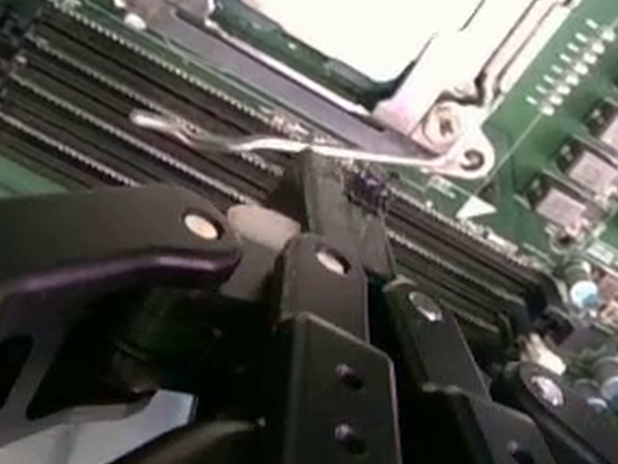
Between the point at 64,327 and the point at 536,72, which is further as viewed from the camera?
the point at 536,72

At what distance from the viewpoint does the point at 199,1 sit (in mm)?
172

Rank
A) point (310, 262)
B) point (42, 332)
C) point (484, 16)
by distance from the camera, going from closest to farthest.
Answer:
point (42, 332)
point (310, 262)
point (484, 16)

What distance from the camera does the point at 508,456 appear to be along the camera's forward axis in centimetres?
9.4

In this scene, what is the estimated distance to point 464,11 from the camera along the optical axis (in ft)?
0.567

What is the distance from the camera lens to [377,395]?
0.092m

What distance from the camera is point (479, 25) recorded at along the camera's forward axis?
17.5 cm

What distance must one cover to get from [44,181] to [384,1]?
8.8cm

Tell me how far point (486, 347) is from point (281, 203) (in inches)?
3.48

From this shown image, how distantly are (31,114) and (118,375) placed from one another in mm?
100

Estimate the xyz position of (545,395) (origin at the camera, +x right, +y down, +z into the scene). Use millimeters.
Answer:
(32, 22, 120)

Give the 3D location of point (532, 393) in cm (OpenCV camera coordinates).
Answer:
(3.0, 2.2, 11.8)

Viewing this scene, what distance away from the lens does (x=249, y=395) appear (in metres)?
0.099

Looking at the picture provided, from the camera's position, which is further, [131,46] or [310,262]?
[131,46]

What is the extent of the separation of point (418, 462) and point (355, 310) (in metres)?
0.021

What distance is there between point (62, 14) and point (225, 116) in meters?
0.041

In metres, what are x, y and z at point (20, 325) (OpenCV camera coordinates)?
(-0.030, 0.010, 0.086)

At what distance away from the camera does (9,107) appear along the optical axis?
18.6 cm

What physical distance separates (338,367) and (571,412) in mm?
42

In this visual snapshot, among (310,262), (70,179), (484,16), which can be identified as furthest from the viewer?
(70,179)

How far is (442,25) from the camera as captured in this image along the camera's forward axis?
174 mm

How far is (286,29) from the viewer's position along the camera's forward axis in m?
0.174
